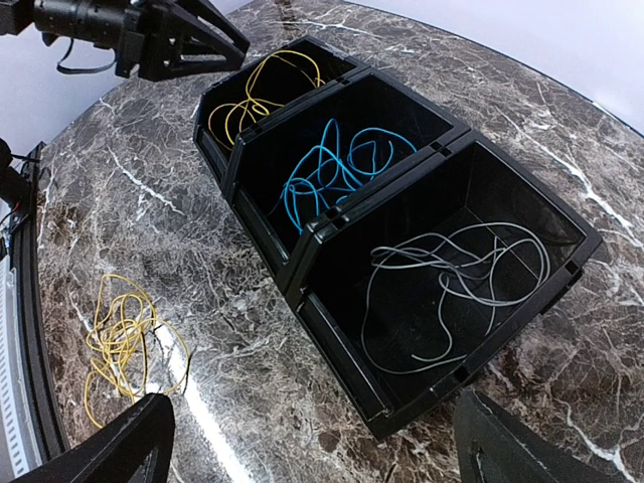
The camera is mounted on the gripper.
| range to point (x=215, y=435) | 23.3 cm |
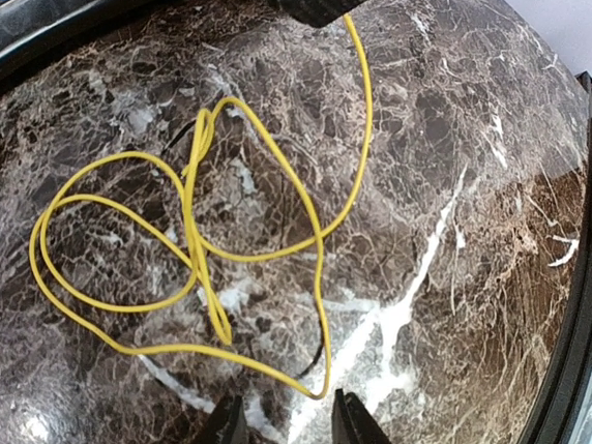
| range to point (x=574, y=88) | 30.7 cm |
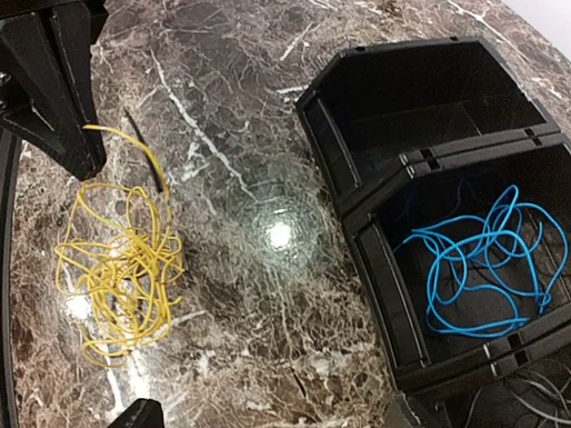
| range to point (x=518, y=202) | 26.9 cm |
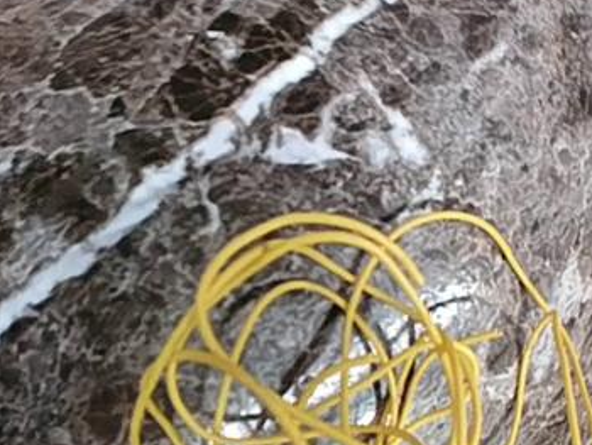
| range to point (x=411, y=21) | 15.0 cm |
